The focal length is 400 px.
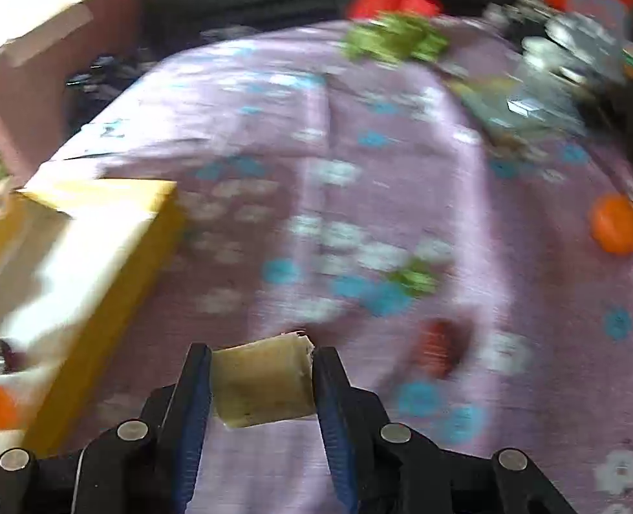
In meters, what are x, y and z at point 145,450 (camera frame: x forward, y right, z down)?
(0.067, -0.032, 0.039)

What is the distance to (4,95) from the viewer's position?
0.928 metres

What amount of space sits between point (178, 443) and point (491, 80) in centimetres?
42.6

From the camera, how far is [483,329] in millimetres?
202

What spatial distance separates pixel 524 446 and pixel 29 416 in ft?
0.864

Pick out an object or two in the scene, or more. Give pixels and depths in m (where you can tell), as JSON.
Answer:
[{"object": "orange", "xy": [617, 224]}, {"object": "purple flowered cloth", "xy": [555, 389], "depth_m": 0.171}, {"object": "pale fruit chunk", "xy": [262, 382], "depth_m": 0.108}]

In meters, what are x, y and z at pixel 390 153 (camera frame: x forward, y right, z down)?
(0.315, 0.062, -0.084)

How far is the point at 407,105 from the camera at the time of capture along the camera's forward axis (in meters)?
0.362

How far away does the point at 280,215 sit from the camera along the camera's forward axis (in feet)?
0.961

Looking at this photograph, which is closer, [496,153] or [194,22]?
[496,153]

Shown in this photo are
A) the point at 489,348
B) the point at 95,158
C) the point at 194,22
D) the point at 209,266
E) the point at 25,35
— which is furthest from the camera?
the point at 194,22

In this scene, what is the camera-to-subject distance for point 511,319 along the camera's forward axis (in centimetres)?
20.0

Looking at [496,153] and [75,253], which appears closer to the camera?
[496,153]

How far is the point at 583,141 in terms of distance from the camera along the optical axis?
277 millimetres

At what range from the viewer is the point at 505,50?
1.326ft

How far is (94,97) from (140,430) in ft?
4.832

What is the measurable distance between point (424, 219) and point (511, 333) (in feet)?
0.328

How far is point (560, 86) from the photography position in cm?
26.9
